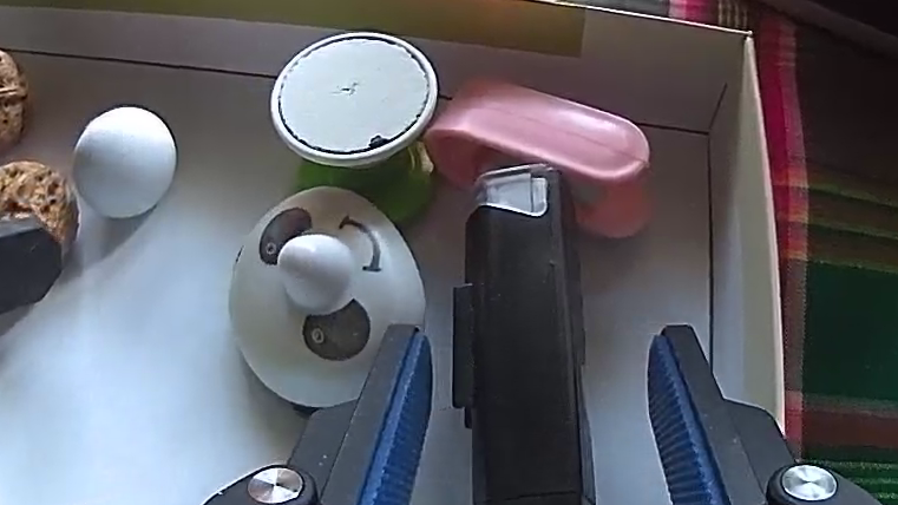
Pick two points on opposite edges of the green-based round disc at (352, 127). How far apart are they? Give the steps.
Actual size ~ 3.0 cm
Opposite edges: (274, 124), (425, 130)
Size in the image = sqrt((425 - 274)**2 + (130 - 124)**2) = 151 px
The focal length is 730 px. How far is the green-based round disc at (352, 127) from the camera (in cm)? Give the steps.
Depth = focal length * actual size / size in the image = 730 * 3.0 / 151 = 14.5 cm
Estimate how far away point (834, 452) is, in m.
0.135
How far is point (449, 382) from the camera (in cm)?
13.9
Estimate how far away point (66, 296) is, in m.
0.142
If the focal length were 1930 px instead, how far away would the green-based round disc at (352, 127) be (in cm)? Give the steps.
Depth = focal length * actual size / size in the image = 1930 * 3.0 / 151 = 38.3 cm
